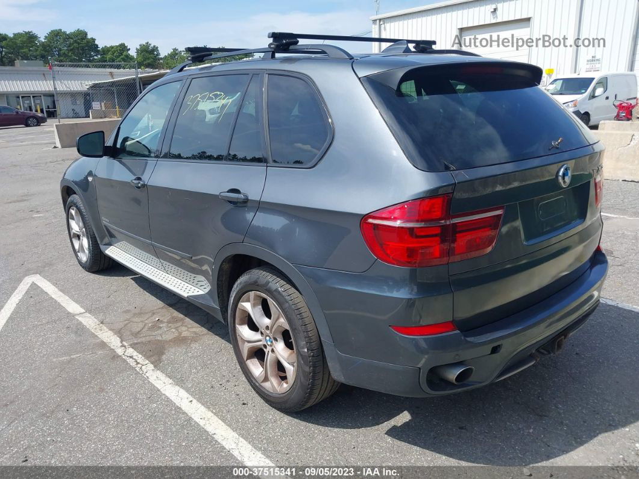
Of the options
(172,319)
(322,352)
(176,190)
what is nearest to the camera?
(322,352)

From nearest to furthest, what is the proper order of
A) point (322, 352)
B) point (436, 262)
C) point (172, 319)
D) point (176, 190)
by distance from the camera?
point (436, 262)
point (322, 352)
point (176, 190)
point (172, 319)

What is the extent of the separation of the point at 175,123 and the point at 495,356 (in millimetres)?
2647

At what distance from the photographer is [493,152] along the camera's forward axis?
2383mm

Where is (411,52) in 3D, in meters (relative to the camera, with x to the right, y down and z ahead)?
(0.57, -1.16, 3.22)

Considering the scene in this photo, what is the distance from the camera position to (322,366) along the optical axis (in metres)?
2.62

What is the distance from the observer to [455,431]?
8.92ft

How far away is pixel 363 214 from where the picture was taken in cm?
226

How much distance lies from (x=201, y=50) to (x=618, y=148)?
757cm

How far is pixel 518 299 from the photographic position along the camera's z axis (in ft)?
8.07

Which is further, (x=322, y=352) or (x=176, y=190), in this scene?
(x=176, y=190)

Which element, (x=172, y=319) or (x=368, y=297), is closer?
(x=368, y=297)

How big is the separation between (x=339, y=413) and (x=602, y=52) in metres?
22.0

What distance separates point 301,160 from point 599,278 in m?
1.78

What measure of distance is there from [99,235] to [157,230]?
1.45 meters

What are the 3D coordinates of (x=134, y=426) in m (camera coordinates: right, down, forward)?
(-1.02, 1.04, 2.88)

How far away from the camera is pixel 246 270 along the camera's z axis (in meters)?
3.15

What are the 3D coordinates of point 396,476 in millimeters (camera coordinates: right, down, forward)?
(359, 1107, 2430)

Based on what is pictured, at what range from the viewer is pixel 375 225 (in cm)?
223

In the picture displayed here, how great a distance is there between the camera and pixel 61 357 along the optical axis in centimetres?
371

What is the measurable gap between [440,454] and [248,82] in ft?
7.62

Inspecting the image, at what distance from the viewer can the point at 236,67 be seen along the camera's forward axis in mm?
3314

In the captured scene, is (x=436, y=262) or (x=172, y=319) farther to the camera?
(x=172, y=319)
